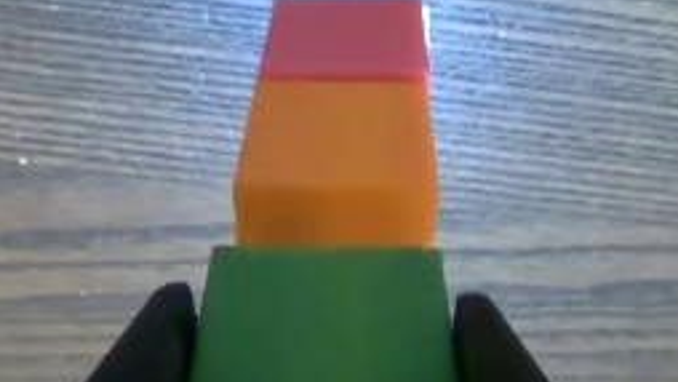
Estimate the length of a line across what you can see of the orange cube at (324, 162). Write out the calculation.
Physical size ≈ 2.5 cm
Opposite edges: (241, 162), (436, 162)
Size in pixels = 436 − 241 = 195 px
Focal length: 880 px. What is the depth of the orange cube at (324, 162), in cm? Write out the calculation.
Depth = focal length × physical size / size in pixels = 880 × 2.5 / 195 = 11.3 cm
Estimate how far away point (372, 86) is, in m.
0.125
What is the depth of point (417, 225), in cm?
10.7
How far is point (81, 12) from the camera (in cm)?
18.3
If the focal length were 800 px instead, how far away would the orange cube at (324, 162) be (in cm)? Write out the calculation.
Depth = focal length × physical size / size in pixels = 800 × 2.5 / 195 = 10.3 cm
